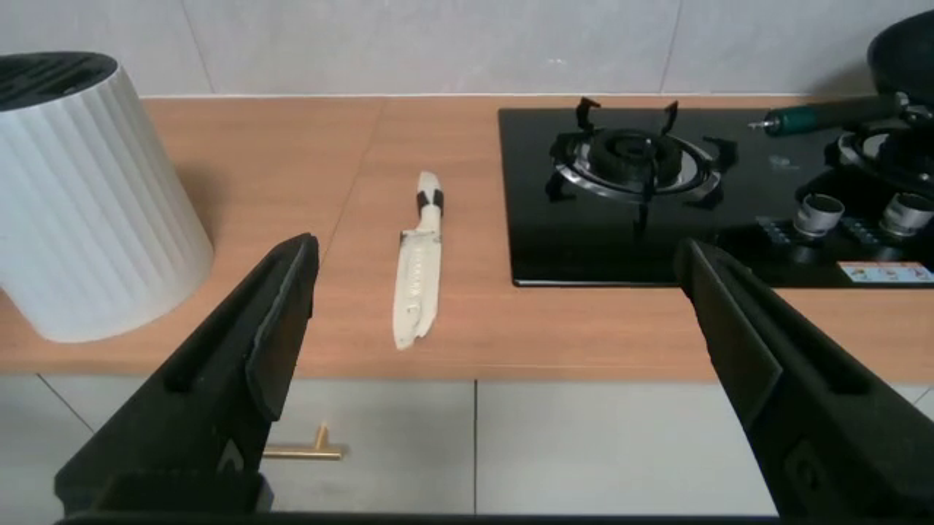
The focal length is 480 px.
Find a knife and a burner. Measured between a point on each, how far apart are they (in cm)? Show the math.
Knife: pixel (416, 277), depth ~ 42.7 cm
Burner: pixel (635, 159), depth ~ 58.6 cm
Gap across the image ~ 28.7 cm
Depth gap = 58.6 - 42.7 = 15.9 cm
Total distance = sqrt(gap across the image**2 + depth gap**2) = sqrt(28.7**2 + 15.9**2) = 32.8 cm
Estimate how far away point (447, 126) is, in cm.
67.1
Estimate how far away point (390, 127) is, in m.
0.67
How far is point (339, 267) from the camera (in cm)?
45.4
